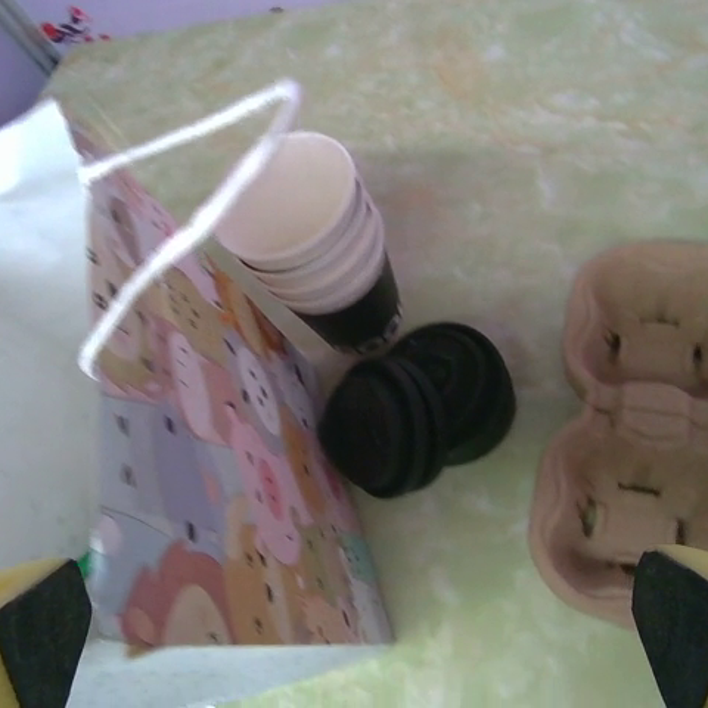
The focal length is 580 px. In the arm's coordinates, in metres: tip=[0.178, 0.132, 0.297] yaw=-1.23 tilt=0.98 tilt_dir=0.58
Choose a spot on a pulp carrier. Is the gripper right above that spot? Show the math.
Pulp carrier: at (655, 398)
Where the gripper would land: (529, 641)
Offset right in the picture ~ 0.088 m
Offset up in the picture ~ 0.111 m
Picture right, in the arm's axes = (cos(yaw), sin(yaw)) = (cos(-1.23), sin(-1.23)) = (0.334, -0.942)
Picture up, in the arm's axes = (-sin(yaw), cos(yaw)) = (0.942, 0.334)
Move = offset right * picture right + offset up * picture up = 0.088 * (0.334, -0.942) + 0.111 * (0.942, 0.334) = (0.134, -0.046) m
Target = tip + move = (0.178, 0.132) + (0.134, -0.046) = (0.312, 0.086) m
Distance to move = sqrt(0.134**2 + (-0.046)**2) = 0.142 m
Lined up (within 0.02 m)? 0.142 >= 0.02, so no
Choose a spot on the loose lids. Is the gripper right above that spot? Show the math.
Loose lids: at (422, 406)
Where the gripper would land: (529, 641)
Offset right in the picture ~ -0.037 m
Offset up in the picture ~ 0.124 m
Picture right, in the arm's axes = (cos(yaw), sin(yaw)) = (cos(-1.23), sin(-1.23)) = (0.334, -0.942)
Picture up, in the arm's axes = (-sin(yaw), cos(yaw)) = (0.942, 0.334)
Move = offset right * picture right + offset up * picture up = -0.037 * (0.334, -0.942) + 0.124 * (0.942, 0.334) = (0.104, 0.076) m
Target = tip + move = (0.178, 0.132) + (0.104, 0.076) = (0.282, 0.208) m
Distance to move = sqrt(0.104**2 + 0.076**2) = 0.129 m
Lined up (within 0.02 m)? 0.129 >= 0.02, so no
